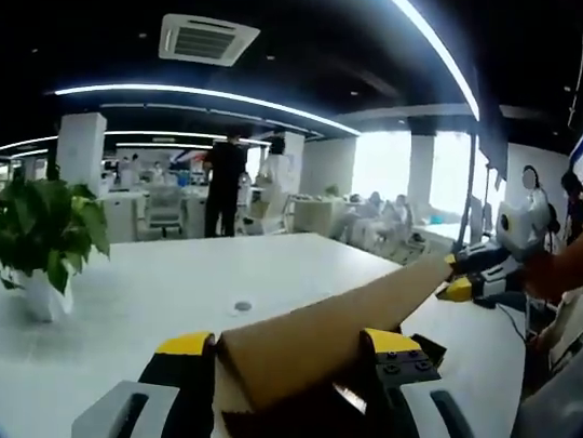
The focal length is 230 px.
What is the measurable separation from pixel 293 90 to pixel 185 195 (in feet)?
8.93

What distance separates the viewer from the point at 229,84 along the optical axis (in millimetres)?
3510

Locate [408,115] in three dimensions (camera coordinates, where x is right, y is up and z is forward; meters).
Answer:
(2.311, 2.089, 3.759)

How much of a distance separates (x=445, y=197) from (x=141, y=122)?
291.36 inches

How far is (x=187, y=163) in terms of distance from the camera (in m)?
5.66

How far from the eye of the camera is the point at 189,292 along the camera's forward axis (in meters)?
0.51

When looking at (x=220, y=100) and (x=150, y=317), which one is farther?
(x=220, y=100)

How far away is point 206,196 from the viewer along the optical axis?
2.99 m

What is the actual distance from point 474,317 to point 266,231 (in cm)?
226.2

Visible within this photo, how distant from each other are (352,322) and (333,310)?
0.045 feet

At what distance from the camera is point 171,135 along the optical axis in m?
5.37

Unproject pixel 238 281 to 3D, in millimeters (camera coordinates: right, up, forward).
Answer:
(-152, -176, 617)

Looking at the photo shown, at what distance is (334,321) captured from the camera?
0.12m

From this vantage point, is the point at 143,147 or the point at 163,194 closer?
the point at 163,194

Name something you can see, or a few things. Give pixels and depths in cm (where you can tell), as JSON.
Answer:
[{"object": "cardboard lid", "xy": [314, 337], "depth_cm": 10.2}, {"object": "white worktop", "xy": [152, 300], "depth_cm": 44.2}, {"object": "small round fitting", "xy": [243, 306], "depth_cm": 49.1}, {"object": "ceiling vent", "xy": [208, 38]}]

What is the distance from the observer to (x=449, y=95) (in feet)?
8.70

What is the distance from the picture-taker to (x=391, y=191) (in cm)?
478.7

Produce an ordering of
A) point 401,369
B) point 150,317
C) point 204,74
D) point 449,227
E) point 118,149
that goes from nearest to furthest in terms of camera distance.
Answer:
point 401,369 < point 150,317 < point 449,227 < point 204,74 < point 118,149
